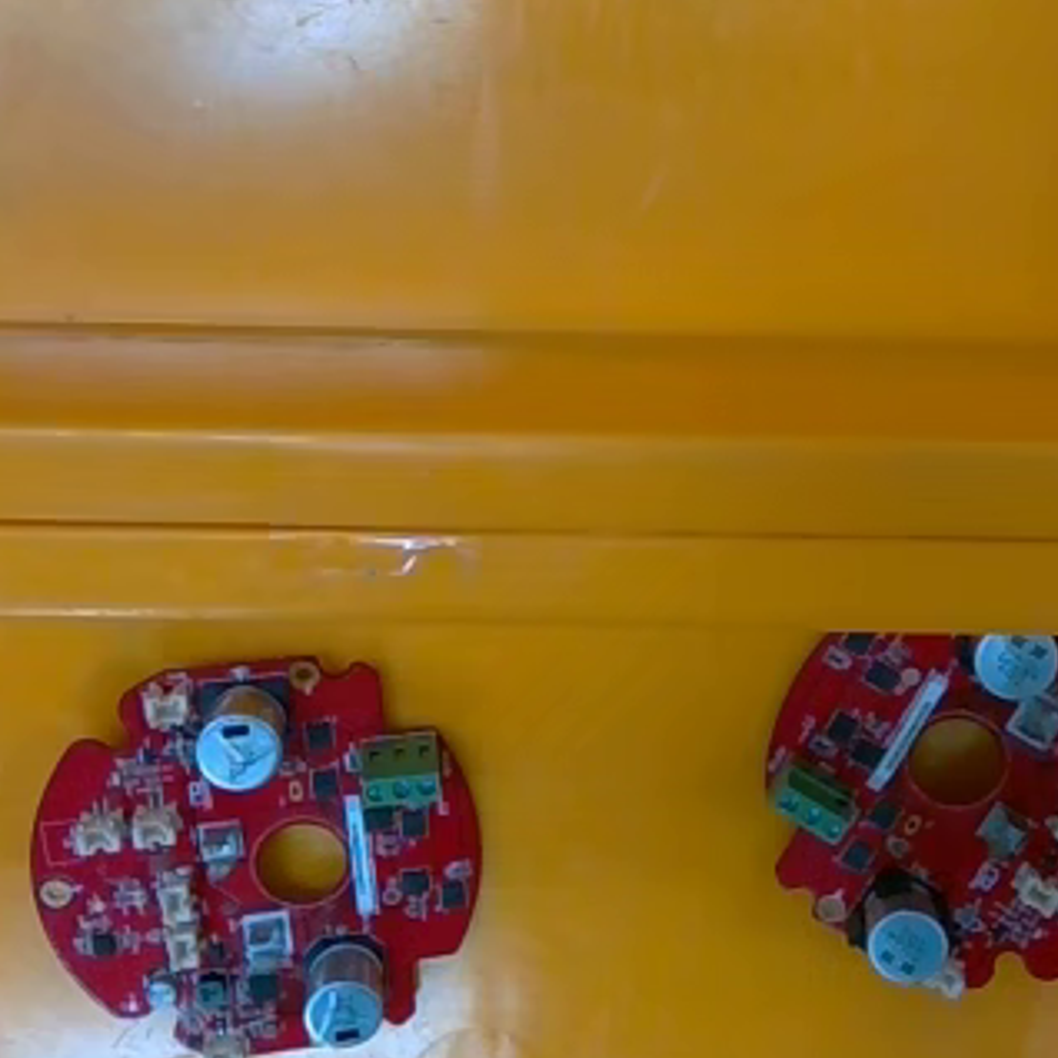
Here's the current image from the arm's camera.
In this image, is the circuit board located at x=141, y=870 narrower than 2 inches?
=> no
Give the depth of the circuit board located at x=141, y=870 relative to the camera.
=> The depth is 10.5 inches.
From the camera, how far is the yellow bin located at x=484, y=154?
=> Close to 9.5 inches.
